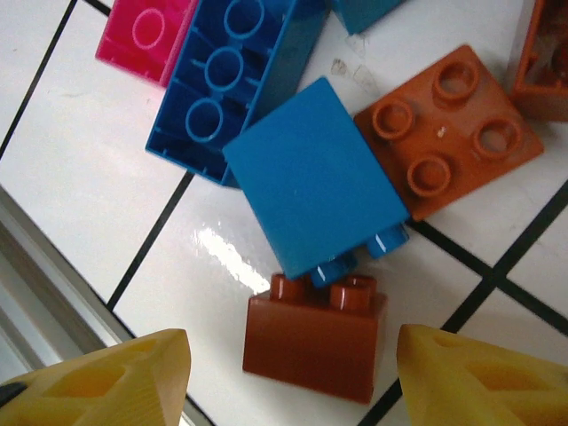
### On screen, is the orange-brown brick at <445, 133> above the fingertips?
Yes.

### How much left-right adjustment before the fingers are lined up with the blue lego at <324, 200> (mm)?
right: 8

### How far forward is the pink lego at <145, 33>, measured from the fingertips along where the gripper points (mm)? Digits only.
63

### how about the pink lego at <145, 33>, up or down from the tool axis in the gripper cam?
up

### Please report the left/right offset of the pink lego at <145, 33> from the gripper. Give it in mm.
left: 49

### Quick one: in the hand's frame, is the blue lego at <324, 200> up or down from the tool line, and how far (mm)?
up: 39

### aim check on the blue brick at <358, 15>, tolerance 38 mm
No.

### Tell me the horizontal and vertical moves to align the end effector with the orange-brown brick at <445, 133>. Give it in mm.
right: 37, up: 53

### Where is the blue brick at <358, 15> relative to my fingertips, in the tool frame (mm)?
right: 20, up: 80, forward: 49

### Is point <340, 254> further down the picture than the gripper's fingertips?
No.

